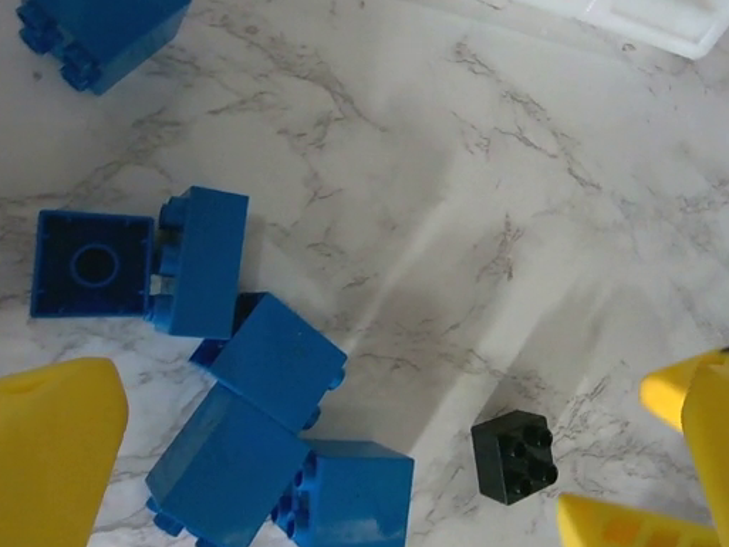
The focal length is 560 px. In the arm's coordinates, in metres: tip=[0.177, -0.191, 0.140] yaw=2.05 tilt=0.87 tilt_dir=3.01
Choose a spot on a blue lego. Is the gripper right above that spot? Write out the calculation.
Blue lego: at (101, 6)
Going straight down, the gripper lands at: (230, 349)
Error right in the image ≈ -0.046 m
Error up in the image ≈ 0.104 m
Image right, in the arm's axes = (cos(yaw), sin(yaw)) = (cos(2.05), sin(2.05)) = (-0.461, 0.887)
Image up, in the arm's axes = (-sin(yaw), cos(yaw)) = (-0.887, -0.461)
Move = error right · image right + error up · image up = -0.046 · (-0.461, 0.887) + 0.104 · (-0.887, -0.461) = (-0.071, -0.089) m
New position = tip + move = (0.177, -0.191) + (-0.071, -0.089) = (0.106, -0.280) m
Distance to move = √((-0.071)² + (-0.089)²) = 0.114 m
Lined up (within 0.02 m)? 0.114 ≥ 0.02, so no
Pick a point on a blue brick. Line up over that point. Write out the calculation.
Blue brick: at (91, 272)
Going straight down, the gripper lands at: (230, 349)
Error right in the image ≈ -0.041 m
Error up in the image ≈ 0.023 m
Image right, in the arm's axes = (cos(yaw), sin(yaw)) = (cos(2.05), sin(2.05)) = (-0.461, 0.887)
Image up, in the arm's axes = (-sin(yaw), cos(yaw)) = (-0.887, -0.461)
Move = error right · image right + error up · image up = -0.041 · (-0.461, 0.887) + 0.023 · (-0.887, -0.461) = (-0.001, -0.047) m
New position = tip + move = (0.177, -0.191) + (-0.001, -0.047) = (0.176, -0.238) m
Distance to move = √((-0.001)² + (-0.047)²) = 0.047 m
Already lined up (within 0.02 m)? 0.047 ≥ 0.02, so no
